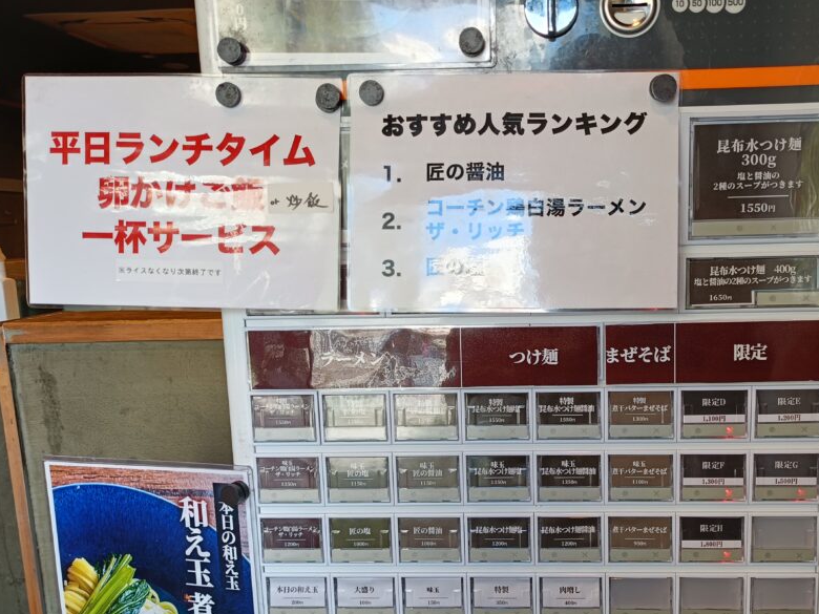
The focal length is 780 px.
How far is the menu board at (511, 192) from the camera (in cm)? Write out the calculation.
Endpoints: (346, 192), (678, 192)
Physical span: about 30.6 cm
Span in the image = 678 - 346 = 332 px
Distance = focal length * physical span / span in the image = 780 * 30.6 / 332 = 71.9 cm
